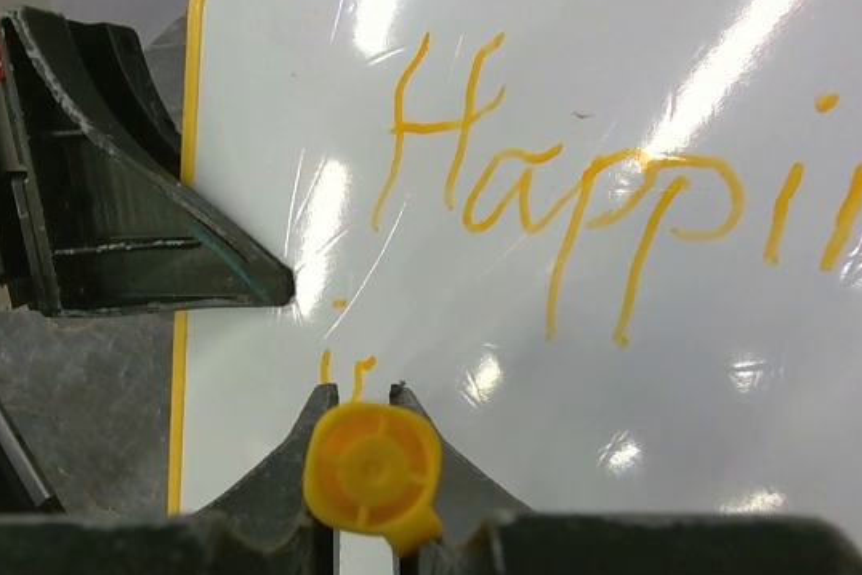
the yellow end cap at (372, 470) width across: 17 mm
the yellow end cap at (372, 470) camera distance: 81 mm
